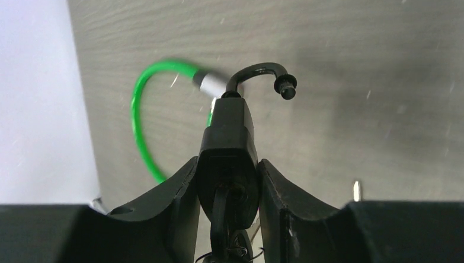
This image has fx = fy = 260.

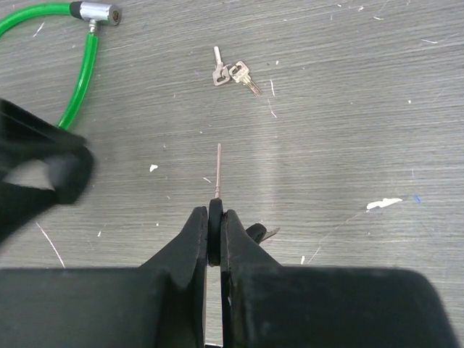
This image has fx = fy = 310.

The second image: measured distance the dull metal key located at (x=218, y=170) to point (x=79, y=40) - 0.236 metres
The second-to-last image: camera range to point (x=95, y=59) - 0.523 metres
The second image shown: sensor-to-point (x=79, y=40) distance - 0.371 metres
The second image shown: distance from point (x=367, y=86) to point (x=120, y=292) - 0.305 metres
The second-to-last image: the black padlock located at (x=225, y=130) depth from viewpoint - 0.113 metres
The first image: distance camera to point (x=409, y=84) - 0.150 metres
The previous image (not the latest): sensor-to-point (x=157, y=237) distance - 0.062 metres
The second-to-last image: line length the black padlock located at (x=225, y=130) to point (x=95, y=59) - 0.515 metres
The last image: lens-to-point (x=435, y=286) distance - 0.276 metres
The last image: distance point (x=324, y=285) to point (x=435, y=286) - 0.306 metres
